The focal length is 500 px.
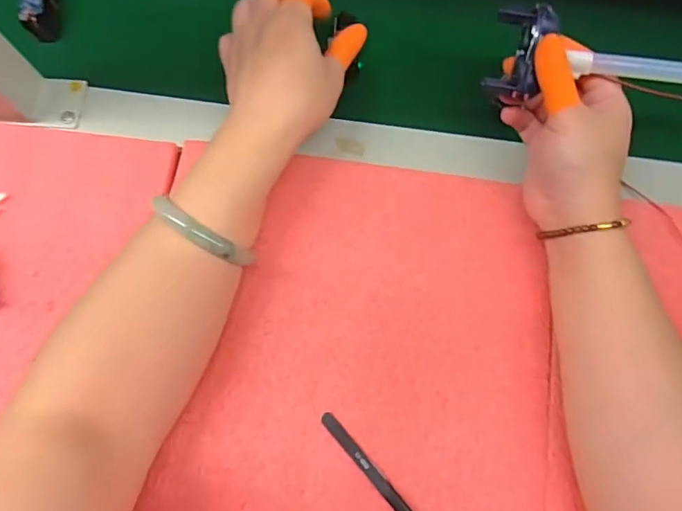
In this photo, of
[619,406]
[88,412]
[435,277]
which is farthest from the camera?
[435,277]

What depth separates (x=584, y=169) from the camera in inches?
11.27

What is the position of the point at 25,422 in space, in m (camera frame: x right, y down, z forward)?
(-0.148, 0.078, 0.239)

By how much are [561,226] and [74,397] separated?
281mm

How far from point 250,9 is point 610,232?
0.877 feet

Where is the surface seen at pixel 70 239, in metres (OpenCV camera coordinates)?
(-0.184, -0.011, 0.341)

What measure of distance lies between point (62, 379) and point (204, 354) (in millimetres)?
76

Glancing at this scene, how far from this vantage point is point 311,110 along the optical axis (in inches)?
12.49

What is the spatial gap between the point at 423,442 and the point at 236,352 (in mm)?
131

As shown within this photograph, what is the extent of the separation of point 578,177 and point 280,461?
0.807 ft

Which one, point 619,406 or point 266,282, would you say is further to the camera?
point 266,282

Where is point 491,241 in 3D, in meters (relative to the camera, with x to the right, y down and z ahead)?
(0.104, -0.010, 0.346)

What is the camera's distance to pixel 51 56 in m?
0.71

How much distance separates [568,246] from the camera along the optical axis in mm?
298

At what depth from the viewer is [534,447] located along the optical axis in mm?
315

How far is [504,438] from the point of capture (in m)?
0.32

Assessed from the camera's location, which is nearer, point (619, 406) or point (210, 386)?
point (619, 406)

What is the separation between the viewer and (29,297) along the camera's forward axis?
0.33m

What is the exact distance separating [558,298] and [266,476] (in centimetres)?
20.9

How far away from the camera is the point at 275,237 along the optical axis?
1.129ft

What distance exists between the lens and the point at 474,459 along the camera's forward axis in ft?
1.03

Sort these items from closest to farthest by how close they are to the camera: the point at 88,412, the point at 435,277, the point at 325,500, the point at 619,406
the point at 88,412 → the point at 619,406 → the point at 325,500 → the point at 435,277

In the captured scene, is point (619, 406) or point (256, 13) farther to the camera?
point (256, 13)
